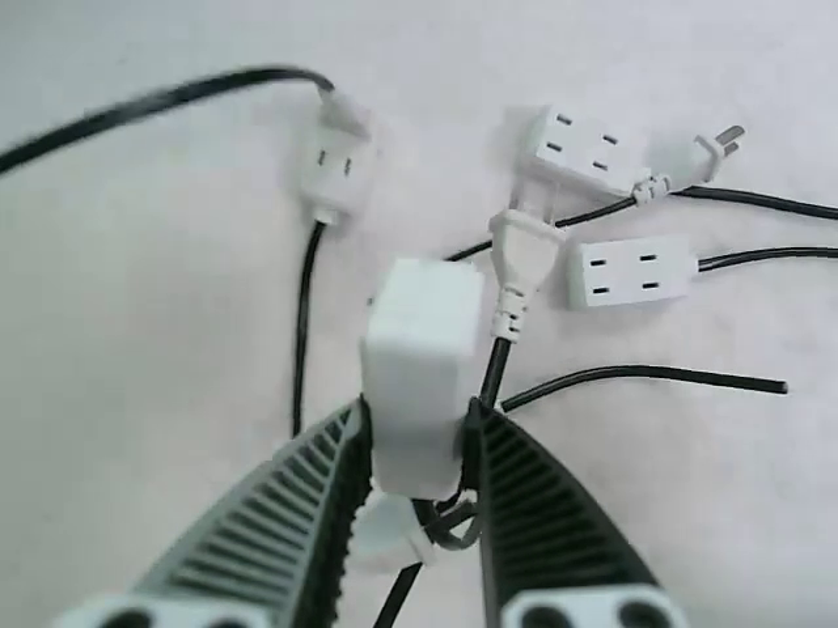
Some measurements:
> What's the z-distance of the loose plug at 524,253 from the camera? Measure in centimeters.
approximately 20cm
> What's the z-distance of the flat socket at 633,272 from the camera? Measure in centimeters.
approximately 26cm
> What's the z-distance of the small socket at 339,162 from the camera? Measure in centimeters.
approximately 27cm
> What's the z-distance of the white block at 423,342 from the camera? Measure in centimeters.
approximately 11cm
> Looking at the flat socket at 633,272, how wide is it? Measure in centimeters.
approximately 3cm
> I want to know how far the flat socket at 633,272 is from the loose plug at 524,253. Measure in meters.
approximately 0.09m
